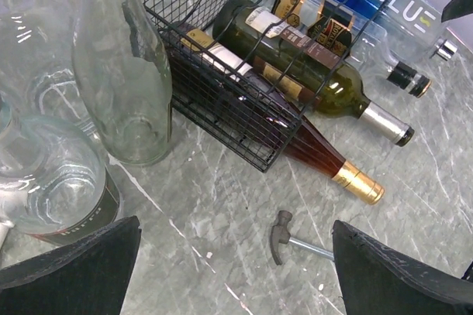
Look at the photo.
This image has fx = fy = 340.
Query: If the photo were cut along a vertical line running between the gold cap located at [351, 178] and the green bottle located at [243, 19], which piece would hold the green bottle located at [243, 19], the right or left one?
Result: Left
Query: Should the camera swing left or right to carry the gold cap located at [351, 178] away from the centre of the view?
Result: Left
